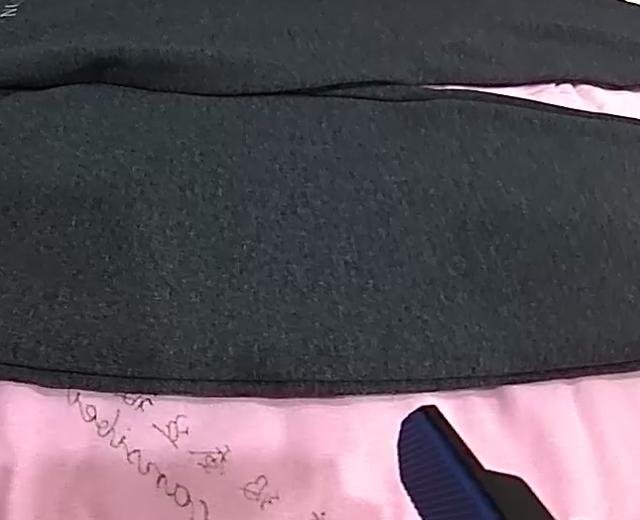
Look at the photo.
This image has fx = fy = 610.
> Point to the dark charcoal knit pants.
<162, 230>
